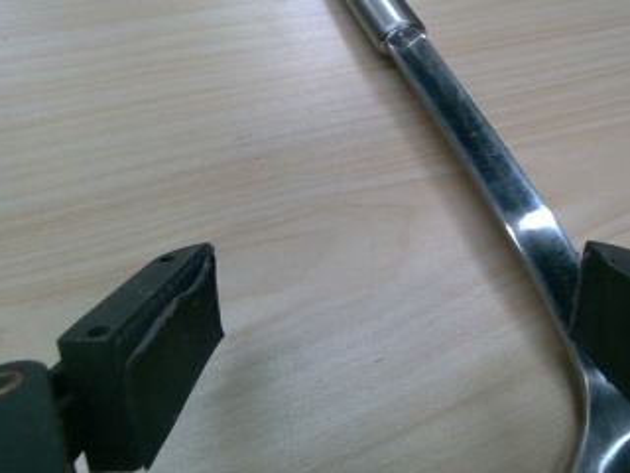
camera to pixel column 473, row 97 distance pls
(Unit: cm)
17.3 centimeters
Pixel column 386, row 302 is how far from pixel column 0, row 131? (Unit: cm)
15.3 centimeters
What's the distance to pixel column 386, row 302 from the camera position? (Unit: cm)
13.1 centimeters
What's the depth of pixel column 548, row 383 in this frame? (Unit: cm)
11.8 centimeters
